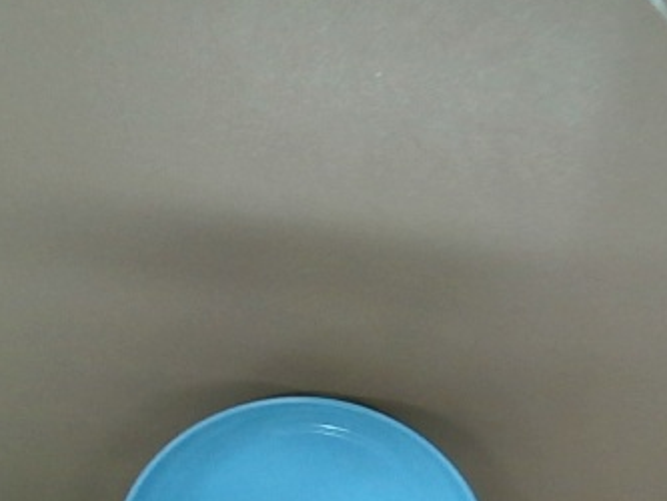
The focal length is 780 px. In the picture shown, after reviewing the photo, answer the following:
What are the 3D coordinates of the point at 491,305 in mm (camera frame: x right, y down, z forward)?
(84, 29, 406)

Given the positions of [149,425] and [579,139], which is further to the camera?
[149,425]

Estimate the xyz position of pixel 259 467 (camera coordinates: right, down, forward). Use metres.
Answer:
(-0.039, 0.116, 0.415)

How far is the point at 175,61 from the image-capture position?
39.6 cm

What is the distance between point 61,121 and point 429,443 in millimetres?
255

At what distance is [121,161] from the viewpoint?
0.403 m

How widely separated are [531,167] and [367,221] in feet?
0.292

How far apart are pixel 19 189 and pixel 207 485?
184 mm

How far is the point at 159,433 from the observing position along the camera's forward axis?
1.378 feet

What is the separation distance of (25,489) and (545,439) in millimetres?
285

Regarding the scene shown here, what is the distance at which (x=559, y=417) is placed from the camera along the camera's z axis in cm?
41.1

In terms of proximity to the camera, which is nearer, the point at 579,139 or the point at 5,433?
the point at 579,139

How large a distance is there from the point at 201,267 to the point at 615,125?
22.6cm

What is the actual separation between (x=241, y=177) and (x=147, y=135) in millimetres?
52

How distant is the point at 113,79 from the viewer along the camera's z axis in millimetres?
398

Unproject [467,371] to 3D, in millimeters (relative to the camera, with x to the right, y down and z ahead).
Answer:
(72, 65, 410)

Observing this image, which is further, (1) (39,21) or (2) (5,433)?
(2) (5,433)

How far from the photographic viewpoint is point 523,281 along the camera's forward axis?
0.404 meters

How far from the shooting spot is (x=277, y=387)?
1.360 ft

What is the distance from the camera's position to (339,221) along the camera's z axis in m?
0.403

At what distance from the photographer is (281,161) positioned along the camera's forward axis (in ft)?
1.313
